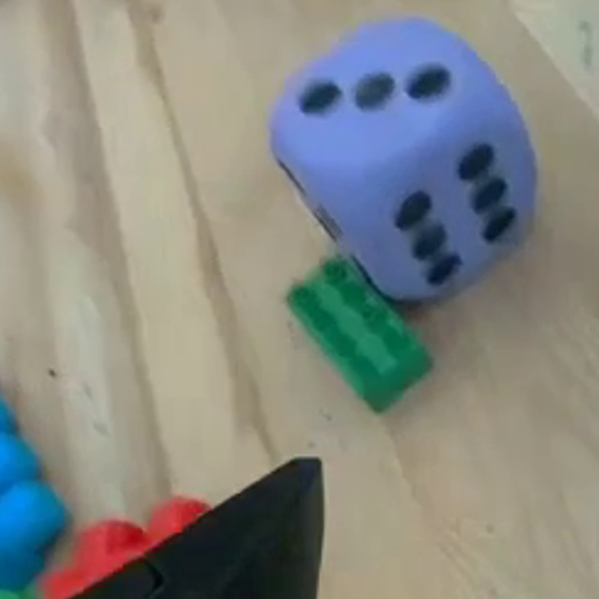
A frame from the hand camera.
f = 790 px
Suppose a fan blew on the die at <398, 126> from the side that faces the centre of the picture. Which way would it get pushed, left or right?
Right.

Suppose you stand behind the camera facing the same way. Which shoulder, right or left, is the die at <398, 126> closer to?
Right.

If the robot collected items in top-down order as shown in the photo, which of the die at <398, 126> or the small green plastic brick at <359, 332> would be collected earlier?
The die.

